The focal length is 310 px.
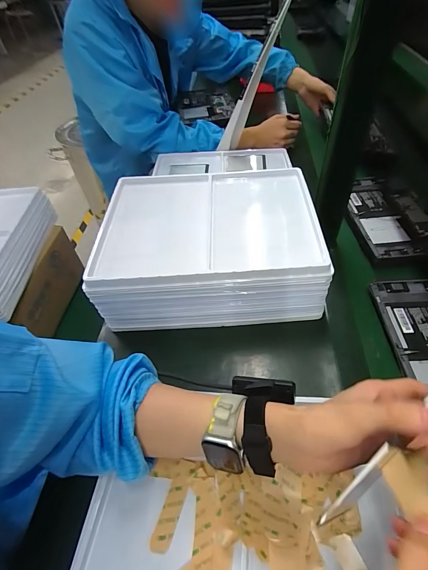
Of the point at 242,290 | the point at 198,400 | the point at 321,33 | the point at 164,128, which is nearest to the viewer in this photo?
the point at 198,400

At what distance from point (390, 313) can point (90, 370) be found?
41.4cm

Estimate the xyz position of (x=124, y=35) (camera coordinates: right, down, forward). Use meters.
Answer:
(-0.190, -0.541, 0.678)

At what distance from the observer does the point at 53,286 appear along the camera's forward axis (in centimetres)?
75.5

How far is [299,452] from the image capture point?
270mm

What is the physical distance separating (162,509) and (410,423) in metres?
0.270

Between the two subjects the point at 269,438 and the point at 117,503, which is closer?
the point at 269,438

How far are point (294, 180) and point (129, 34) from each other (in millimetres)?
515

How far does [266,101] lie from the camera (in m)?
1.090

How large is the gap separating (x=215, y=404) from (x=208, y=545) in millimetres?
138

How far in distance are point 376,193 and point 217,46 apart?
689mm

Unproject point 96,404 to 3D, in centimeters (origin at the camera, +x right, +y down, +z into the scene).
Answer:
(-11.3, 11.6, 31.9)

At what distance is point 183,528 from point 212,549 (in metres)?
0.035

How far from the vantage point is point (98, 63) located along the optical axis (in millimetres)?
676

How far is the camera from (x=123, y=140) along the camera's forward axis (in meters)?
0.775

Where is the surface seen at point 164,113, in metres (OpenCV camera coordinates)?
(-0.116, -0.413, 0.747)

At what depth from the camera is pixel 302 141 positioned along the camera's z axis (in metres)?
1.016

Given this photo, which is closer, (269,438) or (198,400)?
(269,438)

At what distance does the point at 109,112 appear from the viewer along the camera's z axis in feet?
2.403

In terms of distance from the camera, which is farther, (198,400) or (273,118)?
(273,118)

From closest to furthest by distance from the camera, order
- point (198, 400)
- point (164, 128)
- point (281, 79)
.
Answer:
point (198, 400) → point (164, 128) → point (281, 79)

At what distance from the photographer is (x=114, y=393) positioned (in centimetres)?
33.1

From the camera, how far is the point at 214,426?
0.963 ft
